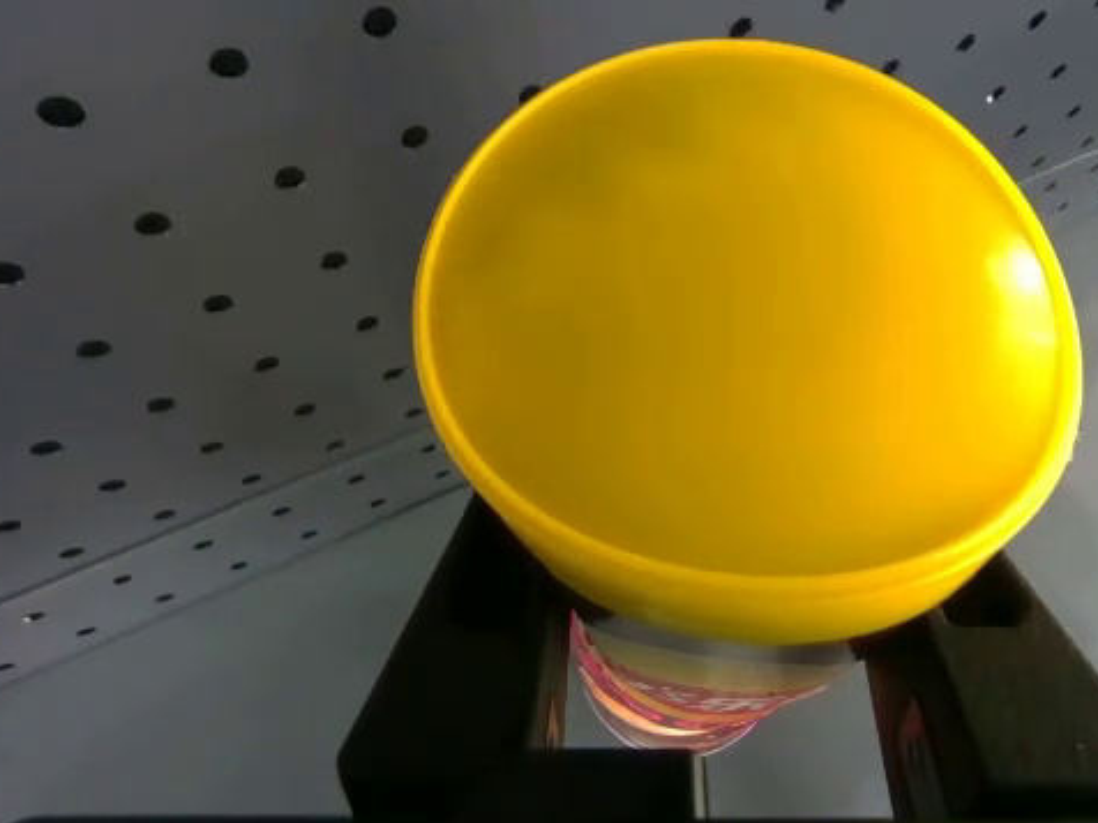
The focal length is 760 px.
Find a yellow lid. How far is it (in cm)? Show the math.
Location: (748, 335)
Opposite edges: (417, 356), (1061, 283)
Apparent size = √((1061 − 417)² + (356 − 283)²) = 648 px
Real size ≈ 6.3 cm
Depth = focal length × real size / apparent size = 760 × 6.3 / 648 = 7.4 cm
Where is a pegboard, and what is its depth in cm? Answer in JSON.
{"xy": [190, 157], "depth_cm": 15.1}
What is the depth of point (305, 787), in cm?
24.3
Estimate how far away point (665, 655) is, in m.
0.08
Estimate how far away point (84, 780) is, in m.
0.24
